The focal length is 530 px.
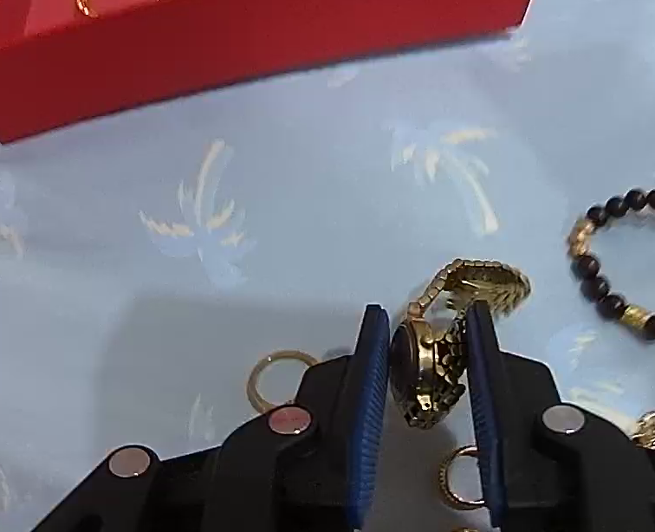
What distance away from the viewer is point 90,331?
0.152 metres

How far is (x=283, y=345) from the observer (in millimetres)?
150

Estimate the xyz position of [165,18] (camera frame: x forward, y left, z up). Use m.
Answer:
(0.163, 0.059, 0.081)

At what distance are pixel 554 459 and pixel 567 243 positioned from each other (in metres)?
0.111

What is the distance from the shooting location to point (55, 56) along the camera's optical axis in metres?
0.162

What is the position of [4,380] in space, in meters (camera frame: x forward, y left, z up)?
(0.142, 0.101, -0.039)

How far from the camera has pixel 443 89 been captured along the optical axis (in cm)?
20.2

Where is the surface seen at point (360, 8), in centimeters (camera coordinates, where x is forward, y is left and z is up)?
(18.2, -1.0, 9.5)

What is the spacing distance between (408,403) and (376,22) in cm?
14.6

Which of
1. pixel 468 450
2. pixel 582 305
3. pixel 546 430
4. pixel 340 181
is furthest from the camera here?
pixel 340 181

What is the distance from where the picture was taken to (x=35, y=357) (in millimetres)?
147

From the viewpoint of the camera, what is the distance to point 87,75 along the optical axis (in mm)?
175

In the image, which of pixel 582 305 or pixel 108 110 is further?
pixel 108 110

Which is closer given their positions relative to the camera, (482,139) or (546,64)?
(482,139)

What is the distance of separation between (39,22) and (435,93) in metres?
0.201

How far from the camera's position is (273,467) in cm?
7.1

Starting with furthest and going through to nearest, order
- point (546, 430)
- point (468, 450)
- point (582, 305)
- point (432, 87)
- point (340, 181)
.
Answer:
point (432, 87) → point (340, 181) → point (582, 305) → point (468, 450) → point (546, 430)

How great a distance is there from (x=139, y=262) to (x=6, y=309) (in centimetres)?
5.1

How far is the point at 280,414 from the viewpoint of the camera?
3.27 inches

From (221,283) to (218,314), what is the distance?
0.034 ft

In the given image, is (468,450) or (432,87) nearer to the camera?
(468,450)

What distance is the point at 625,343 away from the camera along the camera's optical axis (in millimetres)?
146

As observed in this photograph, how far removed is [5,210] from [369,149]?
0.140 m
